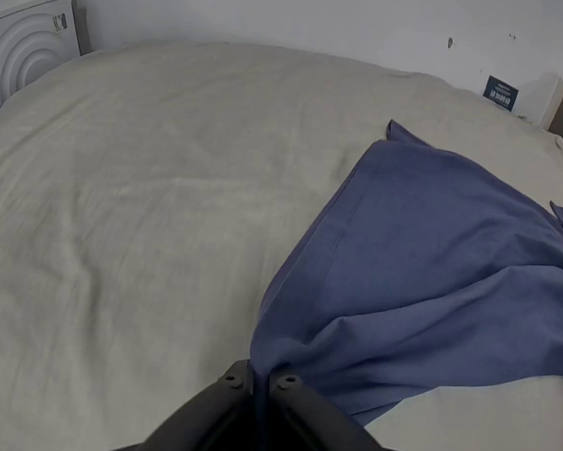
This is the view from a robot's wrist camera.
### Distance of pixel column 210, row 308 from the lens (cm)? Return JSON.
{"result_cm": 18.7}

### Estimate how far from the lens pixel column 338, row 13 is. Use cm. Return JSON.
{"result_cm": 83.6}

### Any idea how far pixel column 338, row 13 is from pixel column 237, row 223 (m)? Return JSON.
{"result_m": 1.031}

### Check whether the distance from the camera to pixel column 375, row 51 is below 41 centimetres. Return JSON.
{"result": false}

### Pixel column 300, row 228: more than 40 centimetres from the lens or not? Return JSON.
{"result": false}

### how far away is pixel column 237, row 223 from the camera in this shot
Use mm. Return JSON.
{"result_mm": 245}

